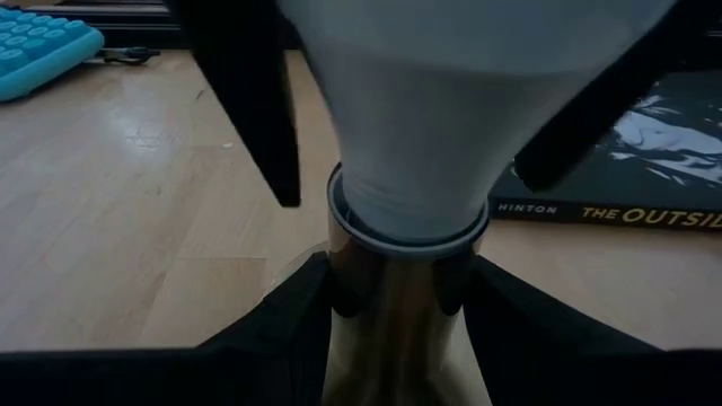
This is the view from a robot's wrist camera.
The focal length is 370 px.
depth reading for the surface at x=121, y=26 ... 35.8 cm
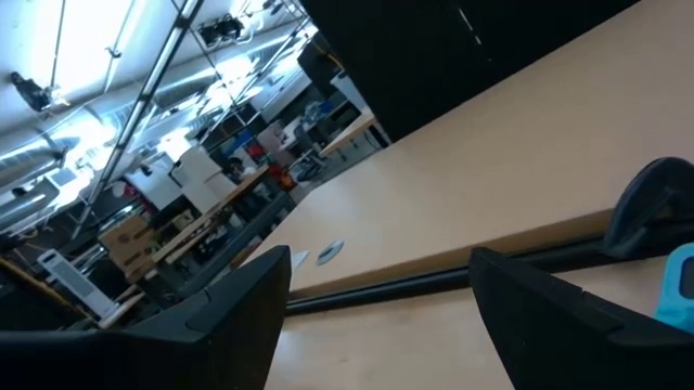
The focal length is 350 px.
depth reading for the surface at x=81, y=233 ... 430.0 cm
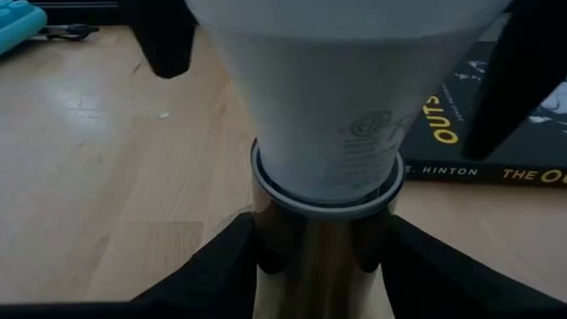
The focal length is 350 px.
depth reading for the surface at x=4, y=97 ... 27.1 cm
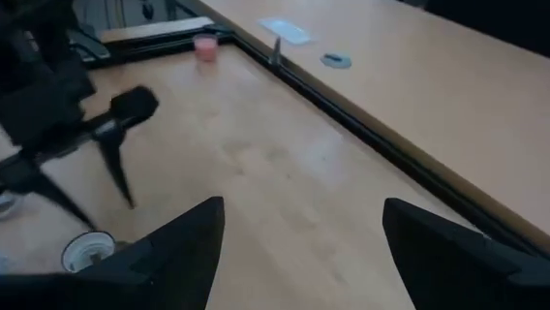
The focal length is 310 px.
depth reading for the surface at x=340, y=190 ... 44.5 cm
